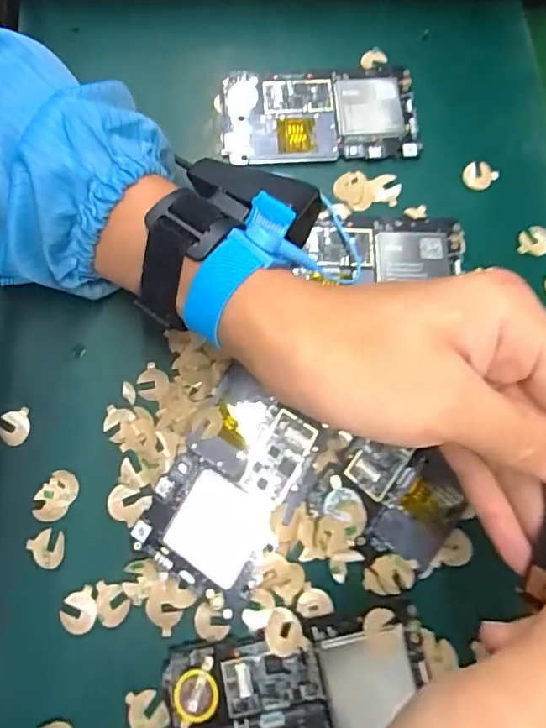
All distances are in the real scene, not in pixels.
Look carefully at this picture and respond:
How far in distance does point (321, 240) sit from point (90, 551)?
209mm

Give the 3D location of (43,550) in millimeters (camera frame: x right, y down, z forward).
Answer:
(-119, 89, 291)

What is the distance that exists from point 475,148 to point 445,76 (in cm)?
5.5

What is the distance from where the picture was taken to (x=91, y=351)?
0.302 meters

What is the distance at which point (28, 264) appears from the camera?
24.6 centimetres

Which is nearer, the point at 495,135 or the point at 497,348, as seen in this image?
the point at 497,348

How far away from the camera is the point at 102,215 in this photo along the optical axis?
22.9 centimetres

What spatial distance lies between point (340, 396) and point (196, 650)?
16.8cm

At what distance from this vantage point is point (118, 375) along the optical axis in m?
0.301

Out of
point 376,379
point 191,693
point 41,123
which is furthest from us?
point 191,693

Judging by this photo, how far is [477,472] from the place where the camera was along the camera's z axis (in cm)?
24.1

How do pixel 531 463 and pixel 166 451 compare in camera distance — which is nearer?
pixel 531 463

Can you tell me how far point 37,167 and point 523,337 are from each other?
0.208 meters

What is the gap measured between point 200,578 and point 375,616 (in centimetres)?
8.8

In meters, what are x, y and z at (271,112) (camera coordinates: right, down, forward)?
(0.000, -0.166, 0.314)

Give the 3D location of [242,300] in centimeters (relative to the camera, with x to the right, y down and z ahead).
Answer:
(-1.3, -2.9, 21.5)

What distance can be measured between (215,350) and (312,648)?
149mm

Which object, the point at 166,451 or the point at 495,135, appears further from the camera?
the point at 495,135

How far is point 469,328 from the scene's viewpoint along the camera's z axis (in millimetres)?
194

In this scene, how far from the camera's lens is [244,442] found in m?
0.300

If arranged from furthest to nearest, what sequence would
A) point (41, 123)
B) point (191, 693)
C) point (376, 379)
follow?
point (191, 693) > point (41, 123) > point (376, 379)

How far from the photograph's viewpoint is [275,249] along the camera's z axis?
0.227 meters

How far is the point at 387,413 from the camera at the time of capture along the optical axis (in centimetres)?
19.4
